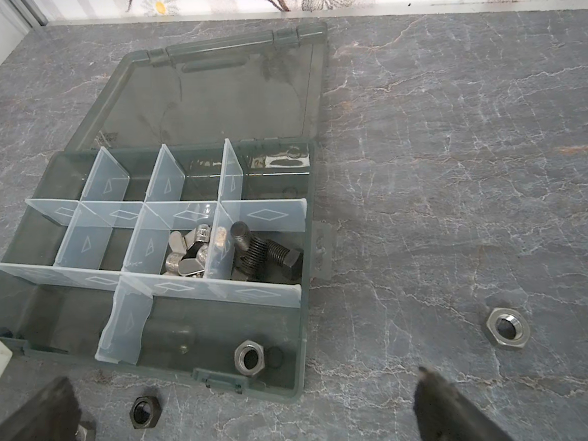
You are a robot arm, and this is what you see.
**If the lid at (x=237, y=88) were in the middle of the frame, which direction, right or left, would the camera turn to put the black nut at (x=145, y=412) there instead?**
left

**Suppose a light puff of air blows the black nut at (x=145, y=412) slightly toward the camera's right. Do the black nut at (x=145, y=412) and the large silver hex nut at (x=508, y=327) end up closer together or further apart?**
closer together

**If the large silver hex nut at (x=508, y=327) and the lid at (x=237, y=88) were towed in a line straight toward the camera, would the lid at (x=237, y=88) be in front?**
no

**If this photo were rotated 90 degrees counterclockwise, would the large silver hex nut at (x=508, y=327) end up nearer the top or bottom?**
top

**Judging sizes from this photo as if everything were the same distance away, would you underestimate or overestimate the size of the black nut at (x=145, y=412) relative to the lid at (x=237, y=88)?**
overestimate

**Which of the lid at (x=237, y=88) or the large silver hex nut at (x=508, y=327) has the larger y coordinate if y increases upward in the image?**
the lid

